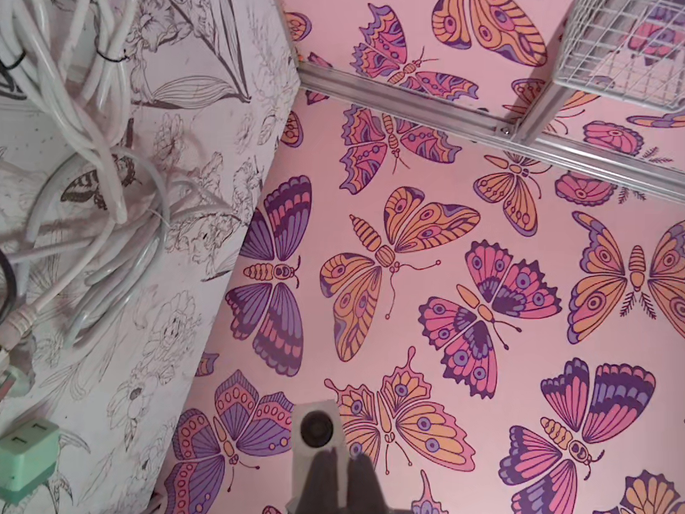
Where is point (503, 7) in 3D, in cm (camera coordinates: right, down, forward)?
(19.1, -27.7, 48.4)

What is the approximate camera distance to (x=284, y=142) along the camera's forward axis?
774mm

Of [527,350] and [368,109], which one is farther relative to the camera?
[368,109]

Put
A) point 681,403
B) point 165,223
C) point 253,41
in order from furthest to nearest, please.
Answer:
point 681,403 > point 253,41 > point 165,223

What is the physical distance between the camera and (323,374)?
28.11 inches

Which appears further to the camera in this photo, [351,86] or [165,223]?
[351,86]

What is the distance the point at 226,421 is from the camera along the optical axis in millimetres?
720

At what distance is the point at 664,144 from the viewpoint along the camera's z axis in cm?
61.7

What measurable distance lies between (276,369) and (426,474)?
288 mm

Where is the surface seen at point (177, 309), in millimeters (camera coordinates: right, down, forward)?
(-218, 64, 561)

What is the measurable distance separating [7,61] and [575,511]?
831mm

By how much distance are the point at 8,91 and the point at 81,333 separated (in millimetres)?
216

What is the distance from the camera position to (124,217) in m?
0.319

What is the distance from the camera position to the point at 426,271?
2.354 feet

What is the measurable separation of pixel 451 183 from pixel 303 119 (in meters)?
0.293

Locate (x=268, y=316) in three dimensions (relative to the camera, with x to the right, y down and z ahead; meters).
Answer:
(-0.128, 0.095, 0.736)

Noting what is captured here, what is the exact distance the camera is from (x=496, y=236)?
0.712 meters

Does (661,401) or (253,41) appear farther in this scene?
(661,401)

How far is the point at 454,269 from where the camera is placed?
71.3 cm

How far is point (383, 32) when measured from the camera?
60.2 cm

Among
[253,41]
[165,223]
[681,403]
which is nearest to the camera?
[165,223]

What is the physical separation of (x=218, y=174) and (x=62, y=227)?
24.0cm

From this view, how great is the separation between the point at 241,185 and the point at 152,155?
0.726 feet
